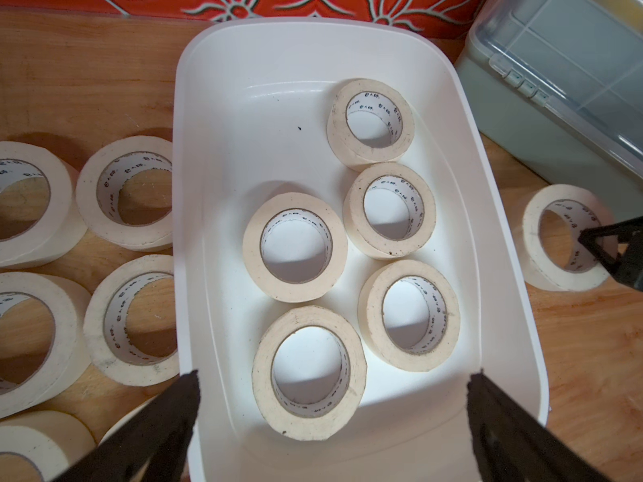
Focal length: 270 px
Operator: Tell me how much more distant the spot at 522,176 is than the white storage box at pixel 252,146.
a. 0.029 m
b. 0.014 m
c. 0.007 m
d. 0.059 m
Robot: d
Operator: Check whether the distance from the camera to the spot at 12,352 exceeds 0.1 m.
a. Yes
b. No
Robot: a
Operator: I'm wondering how far the white storage box at pixel 252,146 is from the spot at 12,352.
a. 0.312 m
b. 0.165 m
Robot: a
Operator: How much is the distance from the spot at 158,342 to the spot at 184,247?
a. 0.126 m
b. 0.183 m
Robot: a
Operator: I need to know which is nearer the camera, the spot at 175,340 or the spot at 414,102.
a. the spot at 414,102
b. the spot at 175,340
Robot: b
Operator: Depth of the spot at 158,342 from the viewer?
a. 0.204 m
b. 0.293 m
Robot: b
Operator: How far away from the viewer does the spot at 184,247 sit?
a. 0.506 m
b. 0.232 m
Robot: b
